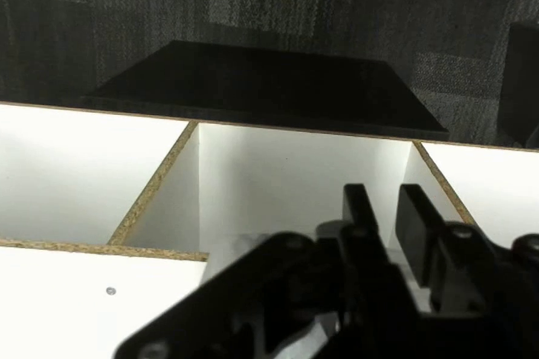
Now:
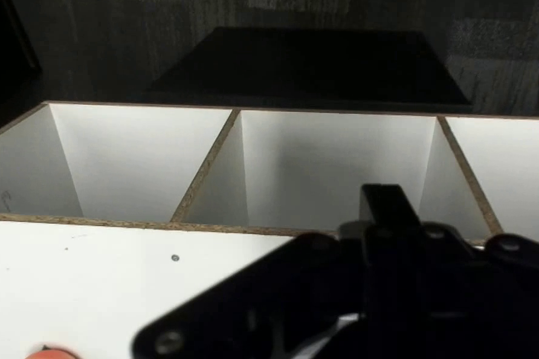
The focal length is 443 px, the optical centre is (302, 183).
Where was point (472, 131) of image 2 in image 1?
[451, 158]
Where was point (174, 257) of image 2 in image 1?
[110, 290]
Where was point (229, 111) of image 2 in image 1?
[185, 123]
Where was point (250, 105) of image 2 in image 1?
[209, 118]
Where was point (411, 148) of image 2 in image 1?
[388, 173]
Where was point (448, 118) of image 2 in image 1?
[424, 144]
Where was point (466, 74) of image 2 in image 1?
[428, 107]
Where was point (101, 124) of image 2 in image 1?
[30, 130]
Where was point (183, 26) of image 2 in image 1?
[136, 36]
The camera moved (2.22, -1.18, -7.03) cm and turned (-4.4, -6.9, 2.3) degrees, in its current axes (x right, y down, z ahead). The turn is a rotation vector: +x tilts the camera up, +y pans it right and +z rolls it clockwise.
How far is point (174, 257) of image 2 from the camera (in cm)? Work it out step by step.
Match in image 1: (110, 290)
Lens distortion: small
Corrected for the turn = (110, 290) rotated by (4.4, 6.9, -2.3) degrees = (176, 257)
Parallax in x = 176 - 174 = 2 px, too small to triangulate
Depth by eye ≈ 42.3 cm
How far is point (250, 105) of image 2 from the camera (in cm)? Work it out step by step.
Match in image 1: (209, 118)
Lens distortion: small
Corrected for the turn = (209, 118) rotated by (4.4, 6.9, -2.3) degrees = (260, 87)
Parallax in y = 87 - 105 = -18 px
Pixels from centre = 87 - 183 = -96 px
Depth = (focal length * move down - pixels from centre * move ahead) / parallax = (443 * (-1.18) - (-96) * (-7.03)) / (-18) = (-522.74 - 674.88) / (-18) = -1197.62 / (-18) = 66.5 cm
